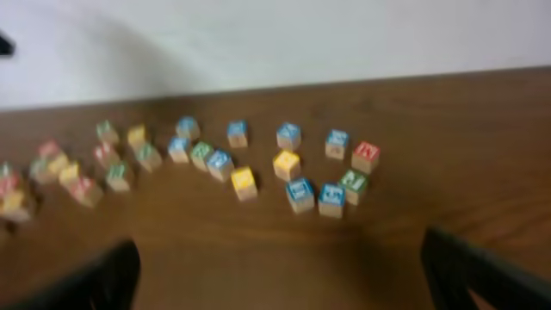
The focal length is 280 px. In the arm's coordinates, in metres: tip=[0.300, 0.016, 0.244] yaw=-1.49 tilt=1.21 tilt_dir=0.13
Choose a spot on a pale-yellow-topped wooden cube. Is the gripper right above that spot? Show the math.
Pale-yellow-topped wooden cube: at (287, 159)
Spot straight below the gripper: below the picture
Offset right in the picture ≈ -0.010 m
Offset up in the picture ≈ 0.246 m
Picture right, in the arm's axes = (cos(yaw), sin(yaw)) = (cos(-1.49), sin(-1.49)) = (0.081, -0.997)
Picture up, in the arm's axes = (-sin(yaw), cos(yaw)) = (0.997, 0.081)
Move = offset right × picture right + offset up × picture up = -0.010 × (0.081, -0.997) + 0.246 × (0.997, 0.081) = (0.244, 0.030) m
New position = tip + move = (0.300, 0.016) + (0.244, 0.030) = (0.544, 0.046) m
Length of the move = √(0.244² + 0.030²) = 0.246 m
Lined up (within 0.02 m)? 0.246 ≥ 0.02, so no
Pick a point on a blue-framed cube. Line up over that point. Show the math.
Blue-framed cube: at (289, 139)
Spot straight below the gripper: below the picture
Offset right in the picture ≈ -0.005 m
Offset up in the picture ≈ 0.291 m
Picture right, in the arm's axes = (cos(yaw), sin(yaw)) = (cos(-1.49), sin(-1.49)) = (0.081, -0.997)
Picture up, in the arm's axes = (-sin(yaw), cos(yaw)) = (0.997, 0.081)
Move = offset right × picture right + offset up × picture up = -0.005 × (0.081, -0.997) + 0.291 × (0.997, 0.081) = (0.290, 0.029) m
New position = tip + move = (0.300, 0.016) + (0.290, 0.029) = (0.590, 0.045) m
Length of the move = √(0.290² + 0.029²) = 0.291 m
Lined up already (within 0.02 m)? 0.291 ≥ 0.02, so no
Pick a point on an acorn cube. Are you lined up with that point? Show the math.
Acorn cube: at (219, 163)
Spot straight below the gripper: below the picture
Offset right in the picture ≈ -0.117 m
Offset up in the picture ≈ 0.252 m
Picture right, in the arm's axes = (cos(yaw), sin(yaw)) = (cos(-1.49), sin(-1.49)) = (0.081, -0.997)
Picture up, in the arm's axes = (-sin(yaw), cos(yaw)) = (0.997, 0.081)
Move = offset right × picture right + offset up × picture up = -0.117 × (0.081, -0.997) + 0.252 × (0.997, 0.081) = (0.242, 0.137) m
New position = tip + move = (0.300, 0.016) + (0.242, 0.137) = (0.542, 0.153) m
Length of the move = √(0.242² + 0.137²) = 0.278 m
Lined up (within 0.02 m)? 0.278 ≥ 0.02, so no
